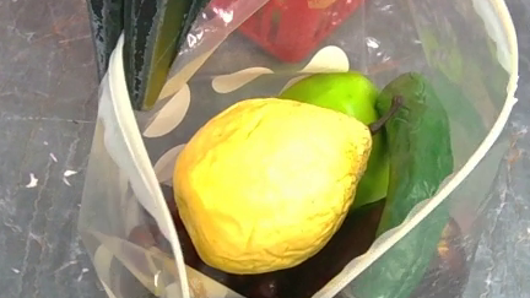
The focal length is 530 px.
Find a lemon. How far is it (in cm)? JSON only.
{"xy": [270, 166], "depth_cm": 19.6}
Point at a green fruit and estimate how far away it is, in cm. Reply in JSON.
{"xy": [341, 92], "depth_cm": 25.0}
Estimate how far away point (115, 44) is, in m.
0.126
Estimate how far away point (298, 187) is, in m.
0.196
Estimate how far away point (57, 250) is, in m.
0.343
